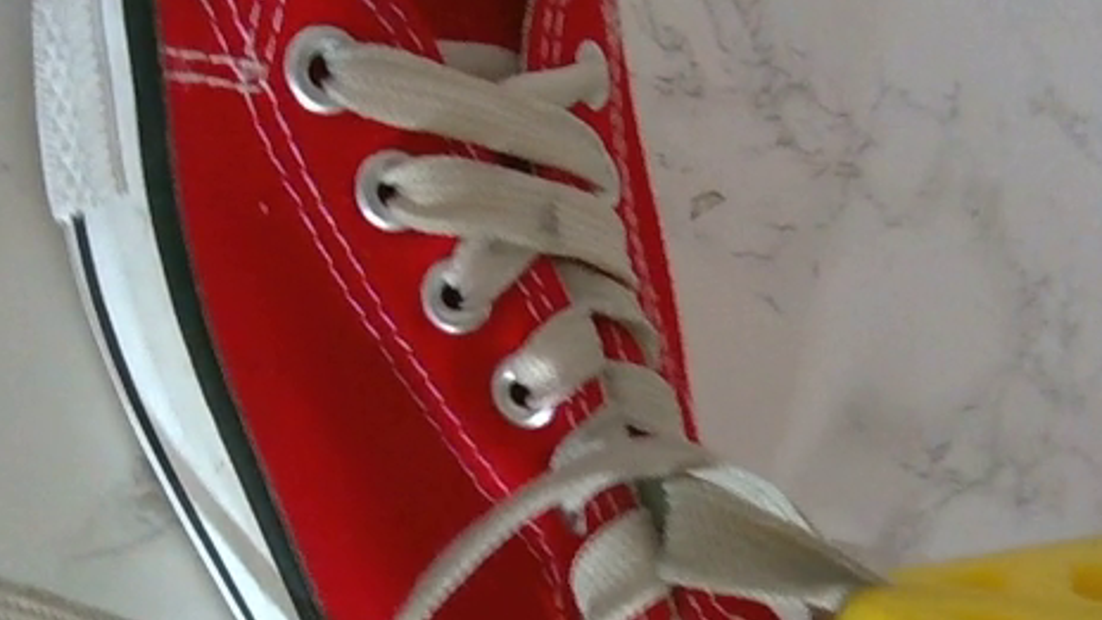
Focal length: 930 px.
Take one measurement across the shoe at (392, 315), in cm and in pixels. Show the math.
Actual size: about 8.5 cm
Endpoints: (121, 395), (661, 237)
Size in pixels = sqrt((661 - 121)^2 + (395 - 237)^2) = 563 px
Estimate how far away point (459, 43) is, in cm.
12.1
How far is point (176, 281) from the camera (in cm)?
11.0
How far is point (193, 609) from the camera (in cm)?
13.6
